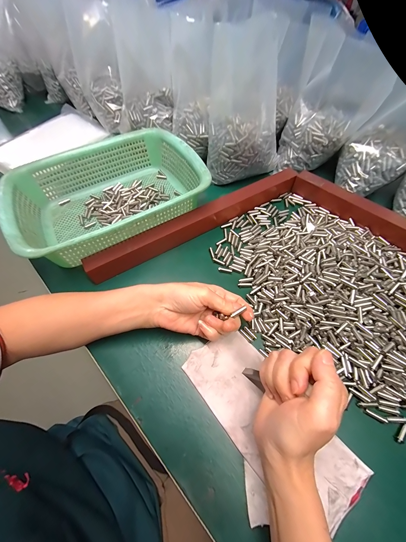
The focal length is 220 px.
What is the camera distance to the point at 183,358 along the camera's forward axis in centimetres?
27.6

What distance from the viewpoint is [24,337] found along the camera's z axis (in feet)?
0.82

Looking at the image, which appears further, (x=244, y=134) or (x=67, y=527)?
(x=244, y=134)

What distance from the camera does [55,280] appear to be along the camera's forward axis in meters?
0.36

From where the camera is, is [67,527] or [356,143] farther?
[356,143]

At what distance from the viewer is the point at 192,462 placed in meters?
0.22

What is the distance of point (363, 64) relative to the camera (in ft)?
1.13

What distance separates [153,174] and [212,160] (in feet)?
0.43

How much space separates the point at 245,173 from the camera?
0.43 m

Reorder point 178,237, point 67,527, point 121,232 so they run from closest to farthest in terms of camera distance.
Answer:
point 67,527
point 121,232
point 178,237

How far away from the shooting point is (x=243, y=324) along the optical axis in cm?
29.3

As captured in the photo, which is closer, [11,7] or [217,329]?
[217,329]

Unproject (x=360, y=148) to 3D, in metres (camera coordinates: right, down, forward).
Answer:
(0.270, -0.210, 0.376)

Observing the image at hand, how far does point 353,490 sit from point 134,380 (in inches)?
9.63

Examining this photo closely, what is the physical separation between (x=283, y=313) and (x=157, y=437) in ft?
0.67

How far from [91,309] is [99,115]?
1.712 feet

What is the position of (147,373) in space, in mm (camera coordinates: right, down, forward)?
(-68, 125, 267)

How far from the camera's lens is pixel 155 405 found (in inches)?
9.82

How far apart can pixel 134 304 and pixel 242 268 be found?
6.70 inches

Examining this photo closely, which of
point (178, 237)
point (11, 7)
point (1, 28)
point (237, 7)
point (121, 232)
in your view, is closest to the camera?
point (121, 232)

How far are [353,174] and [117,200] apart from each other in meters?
0.43

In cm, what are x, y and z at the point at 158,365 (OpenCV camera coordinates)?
(-5.5, 11.7, 27.3)

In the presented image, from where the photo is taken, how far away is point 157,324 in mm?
258
